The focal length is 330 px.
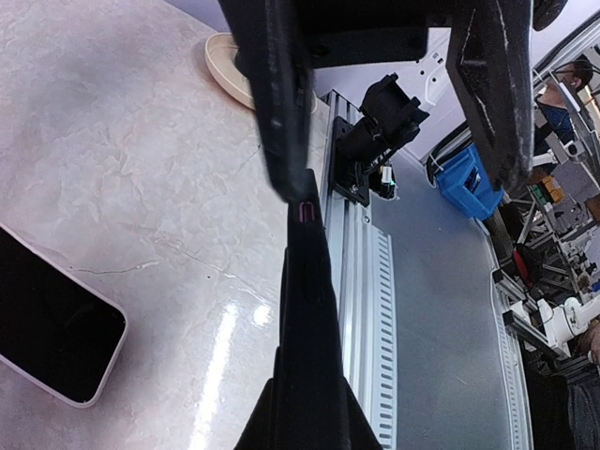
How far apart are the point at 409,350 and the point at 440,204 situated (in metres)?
0.407

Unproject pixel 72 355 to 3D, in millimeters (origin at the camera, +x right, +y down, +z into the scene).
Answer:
(-140, 80, 158)

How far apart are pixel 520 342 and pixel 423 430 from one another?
486 mm

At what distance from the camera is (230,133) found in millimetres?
379

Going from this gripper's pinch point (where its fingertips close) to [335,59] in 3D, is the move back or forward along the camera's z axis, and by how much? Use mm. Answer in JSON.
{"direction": "forward", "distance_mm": 28}

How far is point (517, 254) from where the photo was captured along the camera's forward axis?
242.3 cm

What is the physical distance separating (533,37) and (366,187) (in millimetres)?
509

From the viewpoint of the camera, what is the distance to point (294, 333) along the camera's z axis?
68 millimetres

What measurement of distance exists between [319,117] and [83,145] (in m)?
0.394

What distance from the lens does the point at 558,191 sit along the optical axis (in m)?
2.955

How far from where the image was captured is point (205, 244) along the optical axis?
280mm

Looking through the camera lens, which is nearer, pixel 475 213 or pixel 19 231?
pixel 19 231

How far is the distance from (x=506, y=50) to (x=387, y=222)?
432mm

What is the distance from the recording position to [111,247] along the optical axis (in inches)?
8.78

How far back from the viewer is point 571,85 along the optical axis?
459mm

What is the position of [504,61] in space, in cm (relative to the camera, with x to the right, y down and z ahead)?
(5.3, -4.3, 6.7)

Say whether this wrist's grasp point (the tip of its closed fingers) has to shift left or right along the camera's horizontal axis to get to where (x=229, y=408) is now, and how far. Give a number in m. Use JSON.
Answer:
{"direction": "left", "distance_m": 0.054}

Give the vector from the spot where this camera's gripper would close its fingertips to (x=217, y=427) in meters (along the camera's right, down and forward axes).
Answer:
(-0.060, 0.092, 0.106)

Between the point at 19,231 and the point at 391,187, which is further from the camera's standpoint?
the point at 391,187

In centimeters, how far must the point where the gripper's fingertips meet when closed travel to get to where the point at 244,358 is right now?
16.6

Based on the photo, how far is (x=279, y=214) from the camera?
1.173 feet

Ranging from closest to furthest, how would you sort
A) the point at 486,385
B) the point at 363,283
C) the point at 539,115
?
the point at 363,283, the point at 486,385, the point at 539,115

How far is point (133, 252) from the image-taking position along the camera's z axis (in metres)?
0.233

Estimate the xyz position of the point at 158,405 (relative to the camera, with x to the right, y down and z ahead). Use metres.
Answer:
(-0.095, 0.120, 0.185)

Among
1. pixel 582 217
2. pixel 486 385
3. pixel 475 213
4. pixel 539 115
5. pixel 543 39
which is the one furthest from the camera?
pixel 582 217

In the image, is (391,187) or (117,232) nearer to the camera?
(117,232)

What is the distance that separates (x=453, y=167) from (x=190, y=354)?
0.684 m
